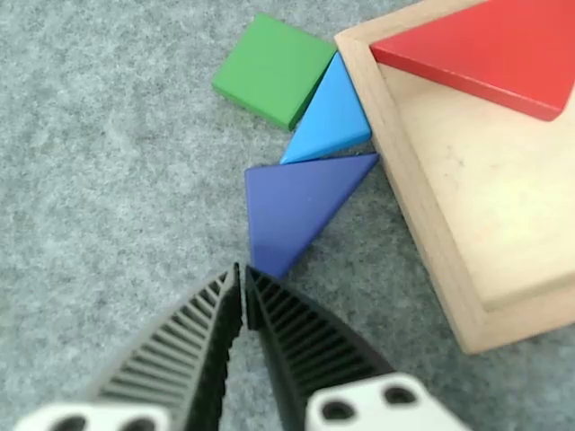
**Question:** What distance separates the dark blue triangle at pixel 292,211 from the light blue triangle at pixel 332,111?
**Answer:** Roughly 3.9 centimetres in a straight line.

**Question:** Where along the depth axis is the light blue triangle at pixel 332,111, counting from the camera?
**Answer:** I'd say 14.4 centimetres.

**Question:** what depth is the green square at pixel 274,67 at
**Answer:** It's roughly 15.0 centimetres from the lens.

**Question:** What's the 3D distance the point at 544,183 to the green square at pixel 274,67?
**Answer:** They're about 10.2 centimetres apart.

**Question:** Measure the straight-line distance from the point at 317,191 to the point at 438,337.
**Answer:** Approximately 6.2 centimetres.

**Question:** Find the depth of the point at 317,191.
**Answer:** About 13.9 centimetres from the camera.

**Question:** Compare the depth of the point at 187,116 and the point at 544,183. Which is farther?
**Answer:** My answer is the point at 187,116.

